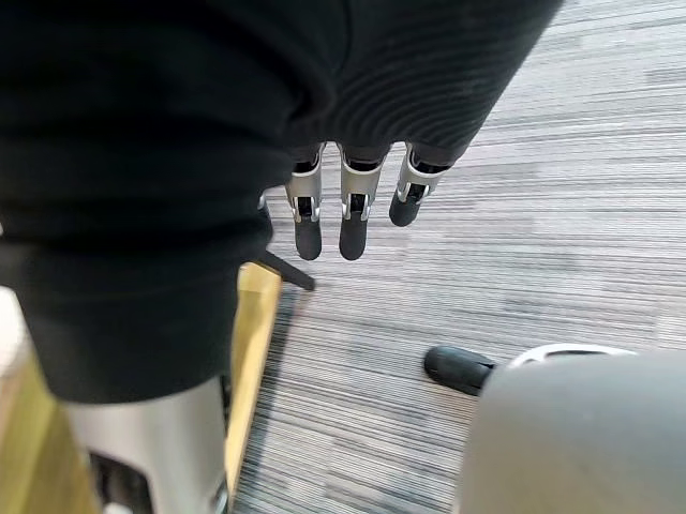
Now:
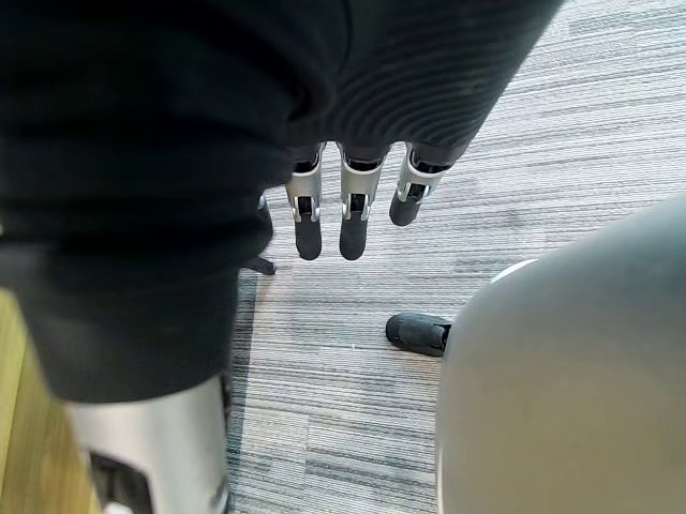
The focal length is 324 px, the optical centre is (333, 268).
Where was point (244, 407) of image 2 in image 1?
[268, 419]
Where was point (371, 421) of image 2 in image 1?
[397, 452]
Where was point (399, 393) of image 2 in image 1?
[430, 428]
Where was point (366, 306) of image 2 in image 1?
[404, 334]
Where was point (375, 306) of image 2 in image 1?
[414, 335]
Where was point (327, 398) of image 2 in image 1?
[354, 423]
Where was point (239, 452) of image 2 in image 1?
[258, 464]
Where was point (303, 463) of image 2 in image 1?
[323, 485]
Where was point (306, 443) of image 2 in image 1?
[327, 466]
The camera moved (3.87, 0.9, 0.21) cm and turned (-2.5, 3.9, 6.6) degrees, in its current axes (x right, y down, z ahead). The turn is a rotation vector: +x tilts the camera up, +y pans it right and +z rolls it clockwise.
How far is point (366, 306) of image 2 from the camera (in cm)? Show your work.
Same point in image 1: (404, 334)
Lens distortion: small
With the camera's turn undone = (404, 334) rotated by (2.5, -3.9, -6.6) degrees = (387, 312)
Parallax in x = 387 − 366 = 21 px
Pixels from centre = 387 − 333 = 54 px
Depth = (focal length × move right − pixels from centre × move ahead) / parallax = (324 × 3.87 − 54 × 0.21) / 21 = (1253.88 − 11.34) / 21 = 1242.54 / 21 = 59.2 cm
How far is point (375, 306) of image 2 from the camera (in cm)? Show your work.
Same point in image 1: (414, 335)
Lens distortion: small
With the camera's turn undone = (414, 335) rotated by (2.5, -3.9, -6.6) degrees = (397, 311)
Parallax in x = 397 − 375 = 22 px
Pixels from centre = 397 − 333 = 64 px
Depth = (focal length × move right − pixels from centre × move ahead) / parallax = (324 × 3.87 − 64 × 0.21) / 22 = (1253.88 − 13.44) / 22 = 1240.44 / 22 = 56.4 cm
